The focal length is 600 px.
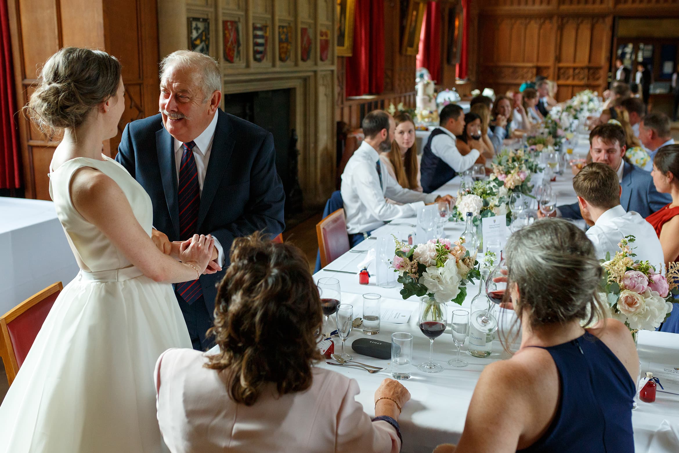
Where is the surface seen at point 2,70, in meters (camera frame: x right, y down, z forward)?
(-2.33, -1.08, 4.17)

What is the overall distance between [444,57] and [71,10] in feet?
35.4

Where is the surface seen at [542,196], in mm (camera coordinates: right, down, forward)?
(1209, -179, 3604)

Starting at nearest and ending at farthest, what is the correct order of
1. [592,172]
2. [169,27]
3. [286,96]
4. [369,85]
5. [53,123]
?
[53,123] < [592,172] < [169,27] < [286,96] < [369,85]

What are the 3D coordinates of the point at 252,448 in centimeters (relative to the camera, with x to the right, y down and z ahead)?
(-18, 46, 125)

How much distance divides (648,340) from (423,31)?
37.4 feet

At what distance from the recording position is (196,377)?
1.31 m

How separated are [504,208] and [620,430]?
217cm

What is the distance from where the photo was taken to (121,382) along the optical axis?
175 centimetres

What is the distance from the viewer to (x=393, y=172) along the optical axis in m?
4.69

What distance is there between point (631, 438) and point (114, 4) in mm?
4003

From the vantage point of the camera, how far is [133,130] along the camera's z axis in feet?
7.91

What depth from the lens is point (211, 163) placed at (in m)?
2.34

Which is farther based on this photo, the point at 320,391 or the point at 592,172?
the point at 592,172

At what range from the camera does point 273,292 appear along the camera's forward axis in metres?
1.21

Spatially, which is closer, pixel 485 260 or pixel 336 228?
pixel 485 260

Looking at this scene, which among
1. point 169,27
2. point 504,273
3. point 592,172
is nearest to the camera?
point 504,273

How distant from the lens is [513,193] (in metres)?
3.85

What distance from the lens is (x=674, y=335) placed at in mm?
2174

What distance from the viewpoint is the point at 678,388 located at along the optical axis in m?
1.78

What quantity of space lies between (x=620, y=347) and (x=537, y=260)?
407 mm

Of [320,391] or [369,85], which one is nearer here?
[320,391]

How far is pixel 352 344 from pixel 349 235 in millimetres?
2305
